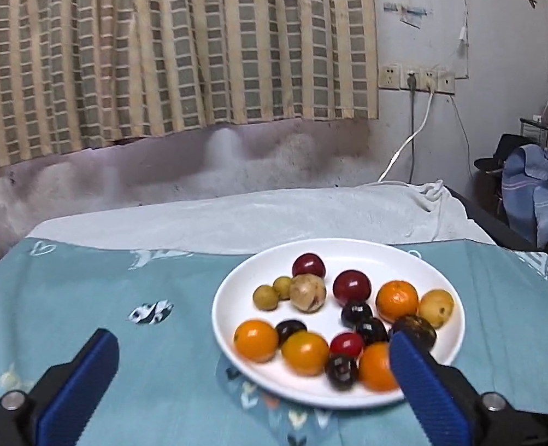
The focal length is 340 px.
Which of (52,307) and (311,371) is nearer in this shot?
(311,371)

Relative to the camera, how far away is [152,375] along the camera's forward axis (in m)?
0.273

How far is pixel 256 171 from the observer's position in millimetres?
1121

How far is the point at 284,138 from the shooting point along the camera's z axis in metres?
1.090

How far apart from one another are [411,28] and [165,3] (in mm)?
832

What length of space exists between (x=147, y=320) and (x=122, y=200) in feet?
2.798

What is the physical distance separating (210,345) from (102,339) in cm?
23.3

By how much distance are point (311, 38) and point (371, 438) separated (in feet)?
2.979

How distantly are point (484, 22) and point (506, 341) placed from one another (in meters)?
1.338

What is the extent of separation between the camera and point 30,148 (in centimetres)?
89.0

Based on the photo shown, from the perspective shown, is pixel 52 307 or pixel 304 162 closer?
pixel 52 307

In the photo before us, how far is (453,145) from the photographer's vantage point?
1.172m

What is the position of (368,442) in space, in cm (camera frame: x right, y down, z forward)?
(7.5, 16.5, 20.8)

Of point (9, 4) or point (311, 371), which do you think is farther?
point (9, 4)

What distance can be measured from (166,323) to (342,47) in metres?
0.911

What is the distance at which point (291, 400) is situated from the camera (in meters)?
0.250

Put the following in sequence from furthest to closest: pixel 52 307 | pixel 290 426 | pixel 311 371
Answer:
1. pixel 52 307
2. pixel 311 371
3. pixel 290 426

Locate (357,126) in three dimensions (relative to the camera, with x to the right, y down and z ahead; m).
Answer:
(0.289, -0.334, 1.107)

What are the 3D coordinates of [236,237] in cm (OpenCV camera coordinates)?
(-5.8, 2.2, 52.6)

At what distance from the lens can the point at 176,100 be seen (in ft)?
2.830

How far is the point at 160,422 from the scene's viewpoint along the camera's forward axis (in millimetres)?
228

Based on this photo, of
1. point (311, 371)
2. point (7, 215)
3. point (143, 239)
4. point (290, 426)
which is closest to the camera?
point (290, 426)

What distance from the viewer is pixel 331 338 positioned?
312mm
